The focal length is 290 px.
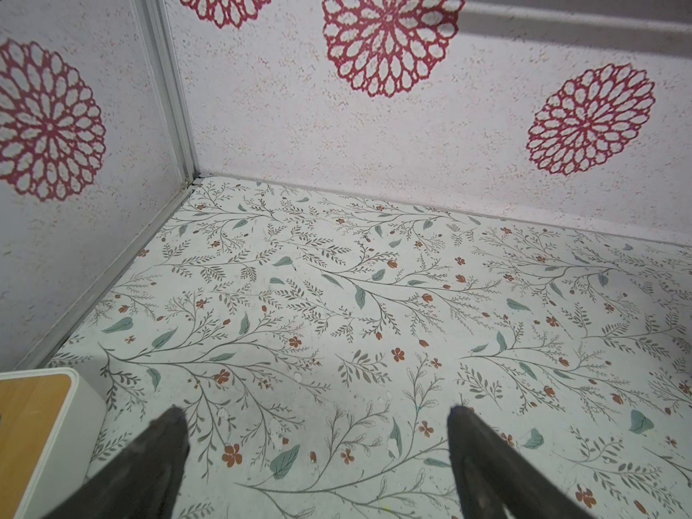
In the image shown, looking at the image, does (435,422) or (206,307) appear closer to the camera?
(435,422)

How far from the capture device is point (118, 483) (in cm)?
6.0

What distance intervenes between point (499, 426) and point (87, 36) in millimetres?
681

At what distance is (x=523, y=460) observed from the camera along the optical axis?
0.234 ft

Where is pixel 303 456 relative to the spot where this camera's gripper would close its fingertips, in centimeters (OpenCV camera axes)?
(-3.2, 12.5, 18.0)

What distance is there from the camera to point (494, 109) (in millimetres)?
525

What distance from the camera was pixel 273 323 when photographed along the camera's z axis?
0.369m

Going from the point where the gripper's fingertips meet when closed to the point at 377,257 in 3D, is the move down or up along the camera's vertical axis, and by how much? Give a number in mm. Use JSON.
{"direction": "up", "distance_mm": 53}

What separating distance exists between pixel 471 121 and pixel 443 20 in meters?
0.158

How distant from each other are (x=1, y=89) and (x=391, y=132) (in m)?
0.536

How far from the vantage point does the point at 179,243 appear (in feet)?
1.465

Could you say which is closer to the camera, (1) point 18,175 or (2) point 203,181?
(1) point 18,175

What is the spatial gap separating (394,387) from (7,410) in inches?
13.72

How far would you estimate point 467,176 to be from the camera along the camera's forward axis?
1.978 feet

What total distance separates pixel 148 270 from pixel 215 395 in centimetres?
21.5

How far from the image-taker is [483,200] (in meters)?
0.631

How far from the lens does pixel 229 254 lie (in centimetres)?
44.2

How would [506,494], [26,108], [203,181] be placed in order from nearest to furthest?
1. [506,494]
2. [26,108]
3. [203,181]

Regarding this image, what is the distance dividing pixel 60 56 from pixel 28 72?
0.051 m

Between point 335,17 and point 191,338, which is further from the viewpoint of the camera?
point 335,17

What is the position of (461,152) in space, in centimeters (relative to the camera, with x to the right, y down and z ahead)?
(21.6, -19.2, 57.4)

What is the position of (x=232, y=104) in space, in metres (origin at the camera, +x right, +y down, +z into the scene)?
(-0.223, -0.282, 0.544)

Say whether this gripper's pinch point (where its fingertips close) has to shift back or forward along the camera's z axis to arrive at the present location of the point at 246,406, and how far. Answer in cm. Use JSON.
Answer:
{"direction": "forward", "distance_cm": 20.2}

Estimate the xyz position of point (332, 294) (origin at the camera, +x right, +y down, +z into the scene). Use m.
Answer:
(-0.022, 0.046, 0.415)

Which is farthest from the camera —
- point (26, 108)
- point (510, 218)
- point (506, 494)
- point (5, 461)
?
point (510, 218)

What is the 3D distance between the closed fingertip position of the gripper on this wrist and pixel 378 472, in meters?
0.230

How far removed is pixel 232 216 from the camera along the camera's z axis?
0.509 meters
